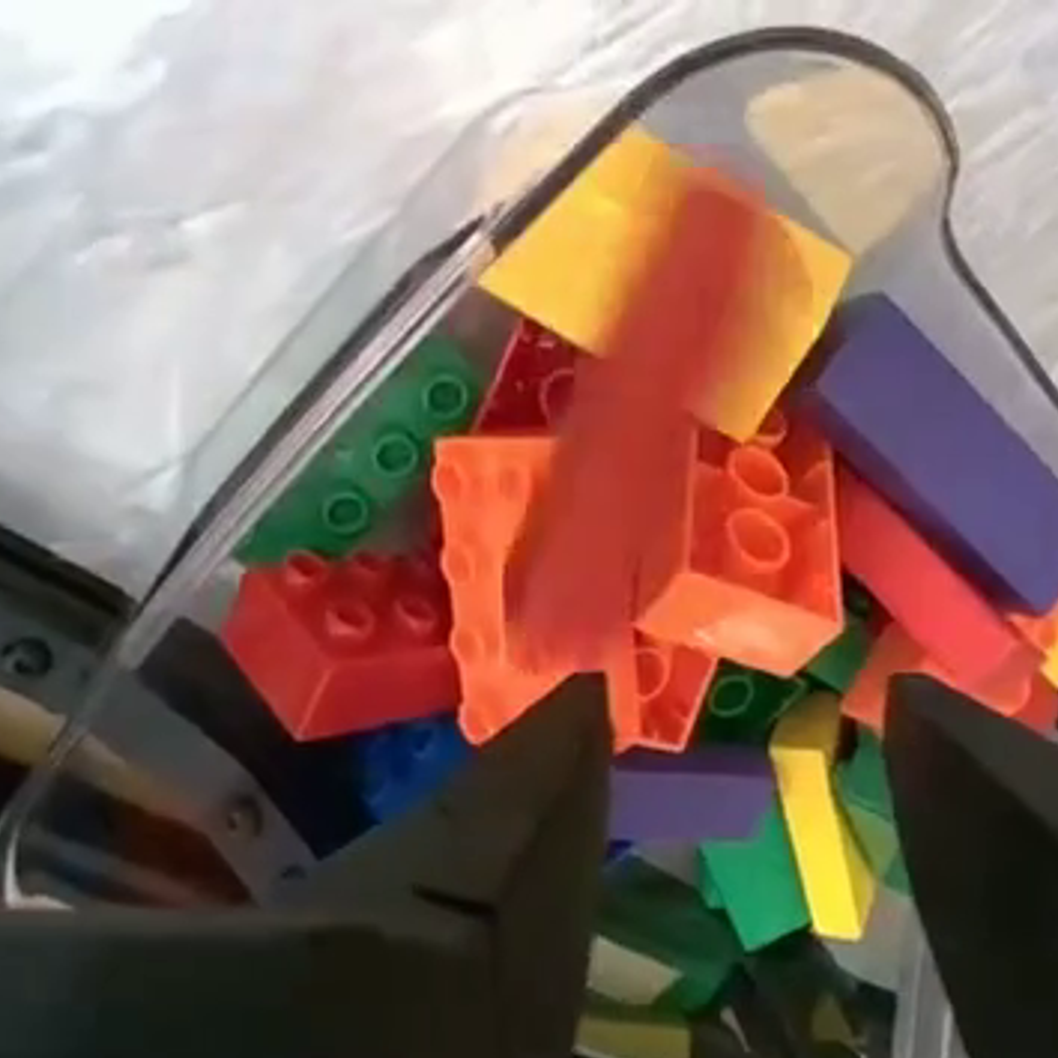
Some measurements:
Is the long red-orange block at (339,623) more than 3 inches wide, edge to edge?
no
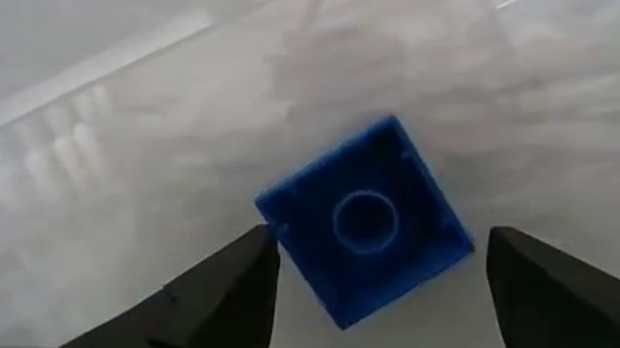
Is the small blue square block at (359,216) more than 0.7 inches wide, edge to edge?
yes
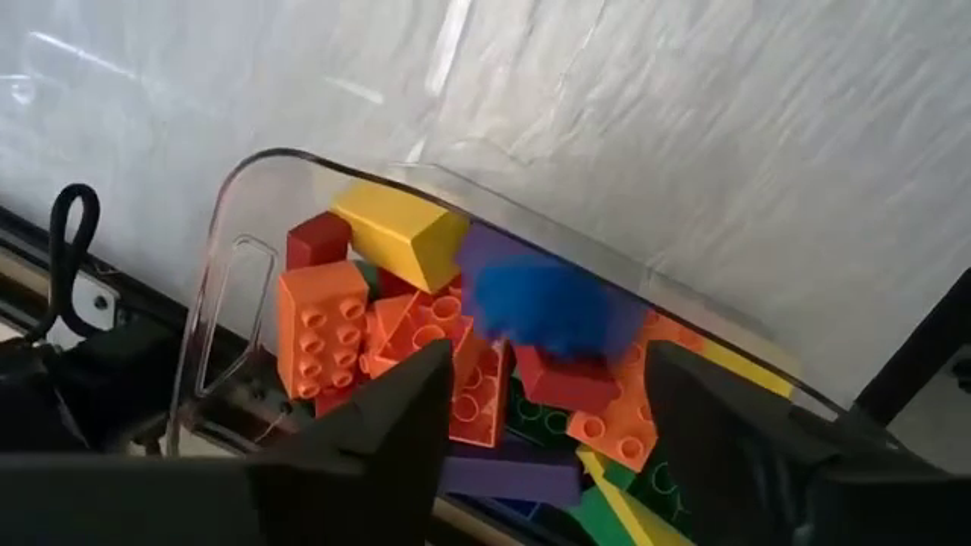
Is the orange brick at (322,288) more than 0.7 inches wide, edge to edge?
yes
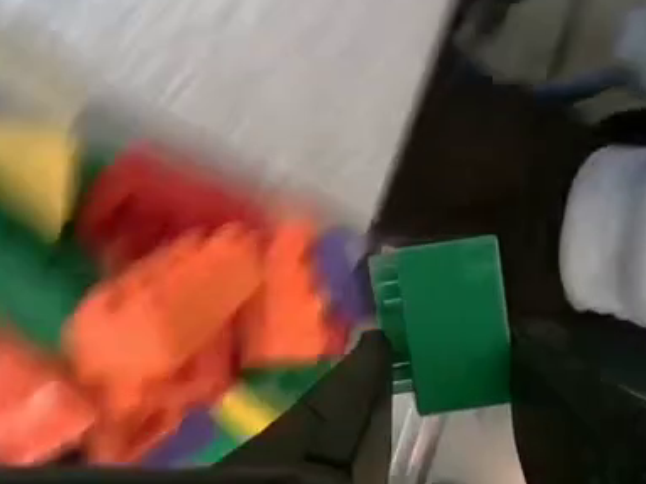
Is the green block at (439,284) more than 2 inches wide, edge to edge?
no
